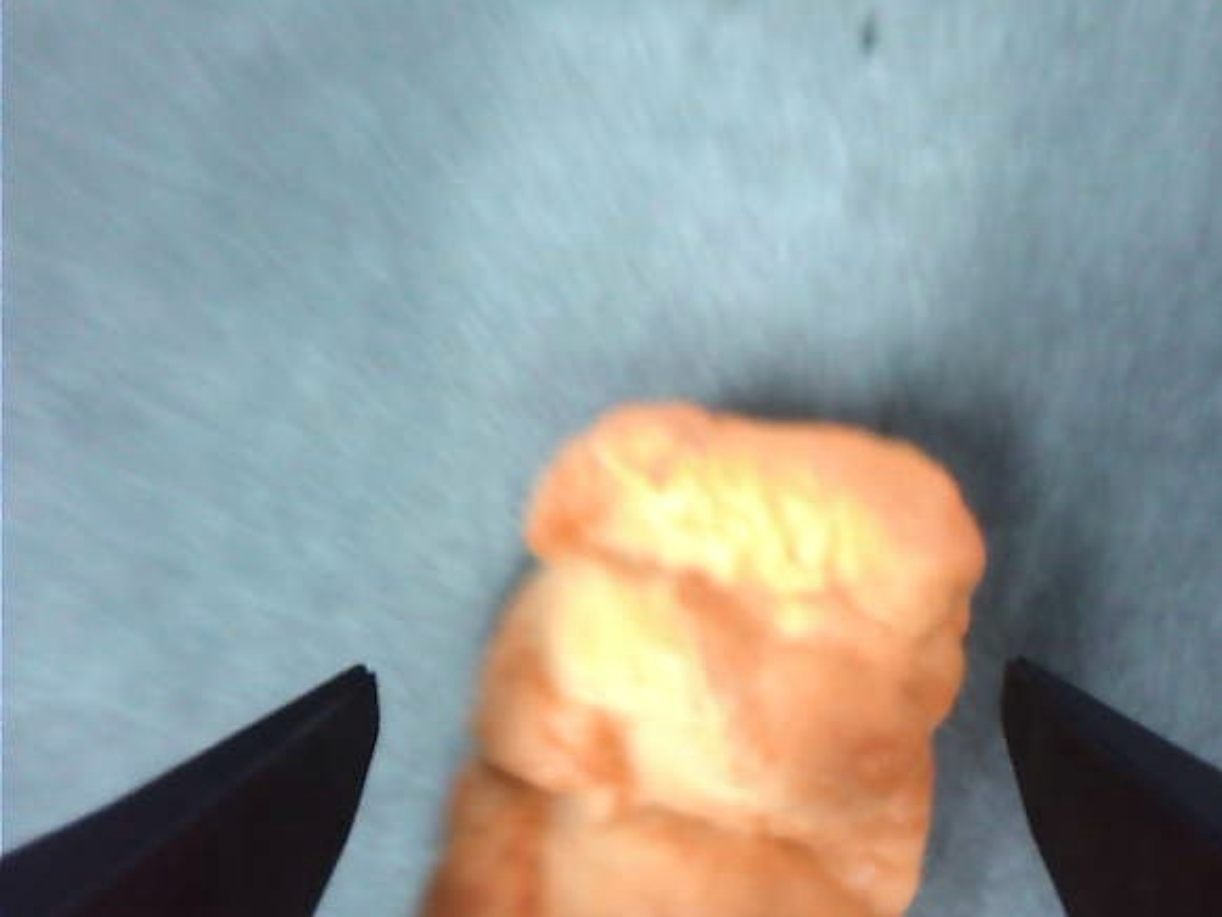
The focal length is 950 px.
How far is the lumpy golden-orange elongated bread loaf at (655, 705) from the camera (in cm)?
11.3
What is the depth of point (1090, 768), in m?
0.10
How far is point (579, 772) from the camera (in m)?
0.11
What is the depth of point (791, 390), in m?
0.15
